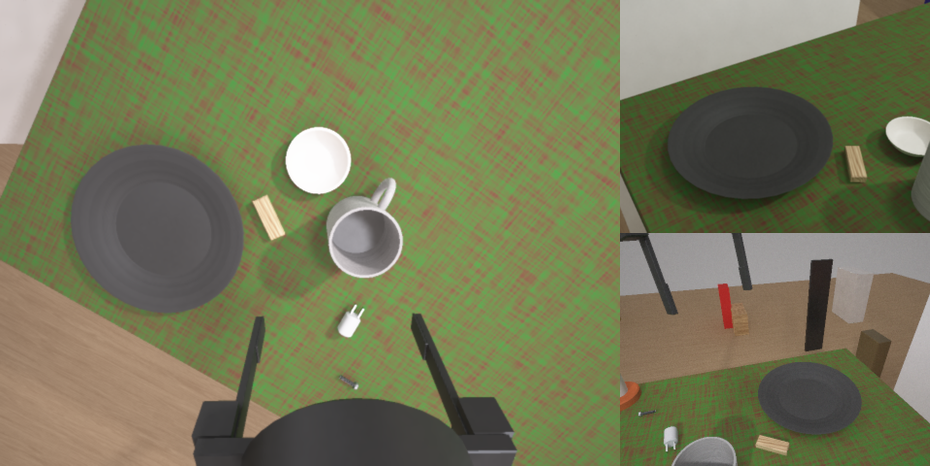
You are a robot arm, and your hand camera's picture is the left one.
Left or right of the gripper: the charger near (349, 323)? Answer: right
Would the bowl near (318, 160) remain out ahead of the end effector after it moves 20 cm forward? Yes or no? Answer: Yes.
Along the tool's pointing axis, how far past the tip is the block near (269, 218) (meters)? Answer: 0.289
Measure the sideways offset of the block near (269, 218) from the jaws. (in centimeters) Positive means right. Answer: -7.3
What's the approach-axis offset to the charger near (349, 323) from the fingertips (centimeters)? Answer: 24.8
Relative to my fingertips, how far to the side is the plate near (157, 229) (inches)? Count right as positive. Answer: -9.2
